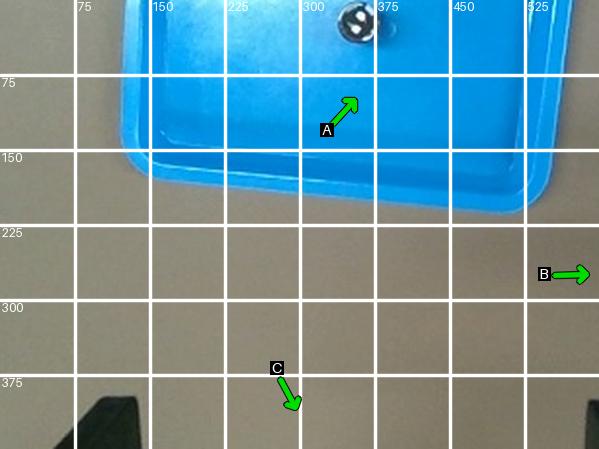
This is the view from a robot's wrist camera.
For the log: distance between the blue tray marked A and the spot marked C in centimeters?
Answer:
26.8
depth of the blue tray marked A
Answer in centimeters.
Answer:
59.8
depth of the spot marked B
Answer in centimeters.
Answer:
60.7
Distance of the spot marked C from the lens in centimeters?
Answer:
67.1
